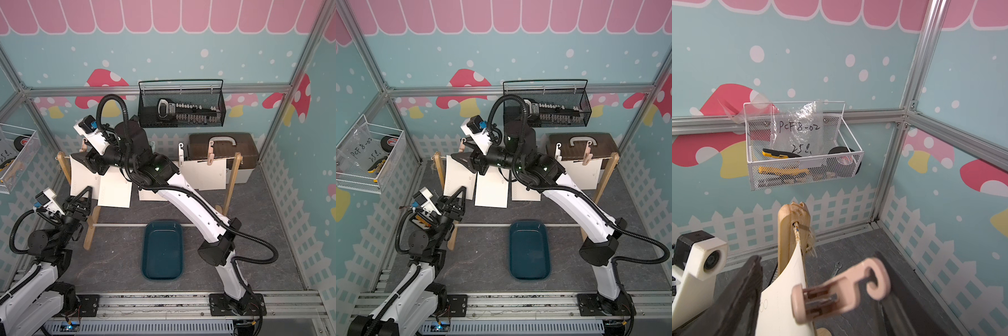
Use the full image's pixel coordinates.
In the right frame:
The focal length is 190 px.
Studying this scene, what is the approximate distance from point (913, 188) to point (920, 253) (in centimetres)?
20.3

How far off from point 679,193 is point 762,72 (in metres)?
0.363

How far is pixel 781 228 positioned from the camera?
158mm

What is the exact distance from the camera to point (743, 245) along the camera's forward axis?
62.1 cm

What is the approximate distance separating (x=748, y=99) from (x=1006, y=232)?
0.640 m

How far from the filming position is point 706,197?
0.477 m

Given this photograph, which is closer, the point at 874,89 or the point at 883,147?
the point at 874,89

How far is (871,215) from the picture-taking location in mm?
847

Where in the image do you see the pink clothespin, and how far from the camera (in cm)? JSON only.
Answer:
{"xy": [839, 293], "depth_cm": 8.1}

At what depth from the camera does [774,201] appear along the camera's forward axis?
1.940ft

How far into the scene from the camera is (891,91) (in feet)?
1.941

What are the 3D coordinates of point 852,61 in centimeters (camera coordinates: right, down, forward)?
(2.8, -25.8, 48.9)

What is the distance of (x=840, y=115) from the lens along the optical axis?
0.495m

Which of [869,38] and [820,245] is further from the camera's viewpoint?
[820,245]

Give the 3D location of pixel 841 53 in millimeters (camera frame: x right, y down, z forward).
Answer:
(0, -266, 466)

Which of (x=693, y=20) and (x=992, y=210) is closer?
(x=693, y=20)

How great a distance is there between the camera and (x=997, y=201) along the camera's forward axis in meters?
0.478

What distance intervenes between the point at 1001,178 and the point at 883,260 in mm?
504
